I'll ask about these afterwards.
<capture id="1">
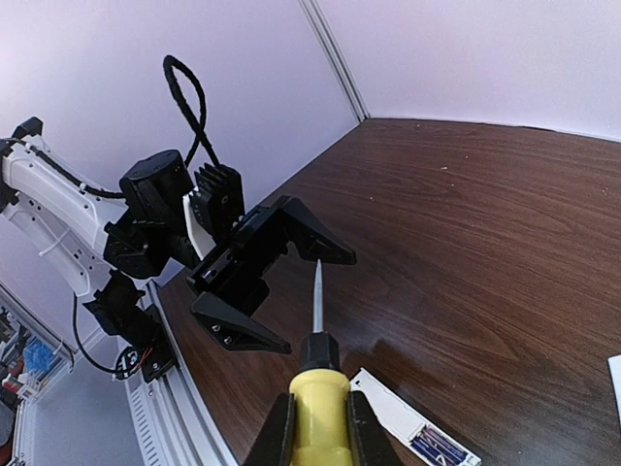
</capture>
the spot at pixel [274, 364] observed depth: 0.388 metres.
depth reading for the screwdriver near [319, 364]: 0.095 metres.
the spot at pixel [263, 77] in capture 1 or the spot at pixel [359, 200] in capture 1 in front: The spot at pixel [359, 200] in capture 1.
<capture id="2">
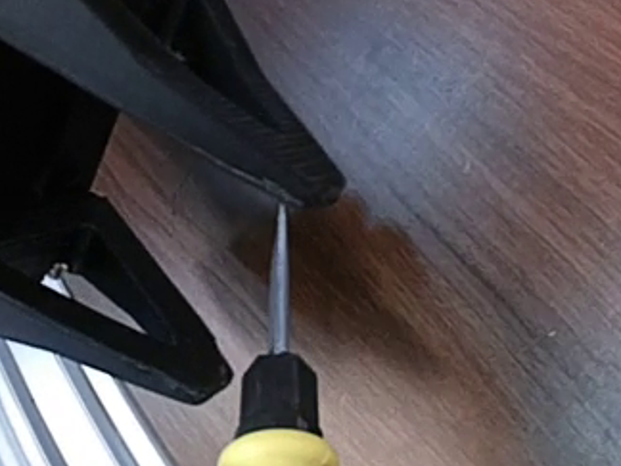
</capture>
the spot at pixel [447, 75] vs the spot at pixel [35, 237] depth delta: 0.065 metres.
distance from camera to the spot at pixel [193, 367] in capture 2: 0.133 metres.
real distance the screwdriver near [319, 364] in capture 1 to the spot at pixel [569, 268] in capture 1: 0.347 metres.
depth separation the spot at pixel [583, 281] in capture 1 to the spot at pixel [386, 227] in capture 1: 0.223 metres.
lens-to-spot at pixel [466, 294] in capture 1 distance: 0.341 metres.
